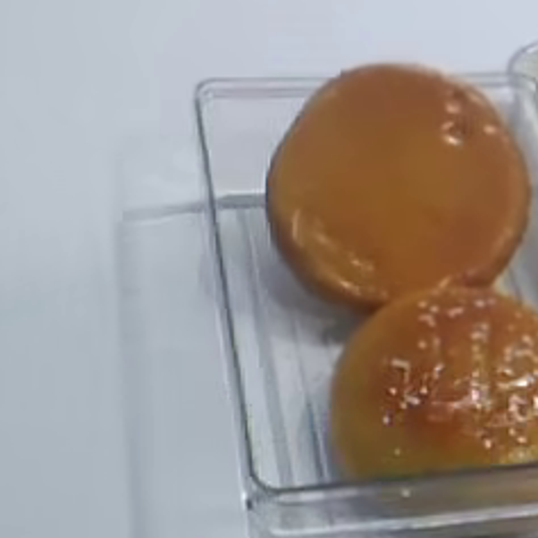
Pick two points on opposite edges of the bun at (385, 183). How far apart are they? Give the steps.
True size ≈ 9.4 cm
Endpoints: (269, 208), (520, 155)
Size in the image = sqrt((520 - 269)^2 + (208 - 155)^2) = 257 px
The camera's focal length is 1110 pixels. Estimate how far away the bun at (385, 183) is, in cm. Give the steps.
Depth = focal length * true size / size in the image = 1110 * 9.4 / 257 = 40.6 cm
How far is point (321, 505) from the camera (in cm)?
30.2
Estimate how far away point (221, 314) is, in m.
0.396
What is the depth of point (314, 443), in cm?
37.2
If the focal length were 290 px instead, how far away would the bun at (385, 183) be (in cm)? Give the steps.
Depth = focal length * true size / size in the image = 290 * 9.4 / 257 = 10.6 cm
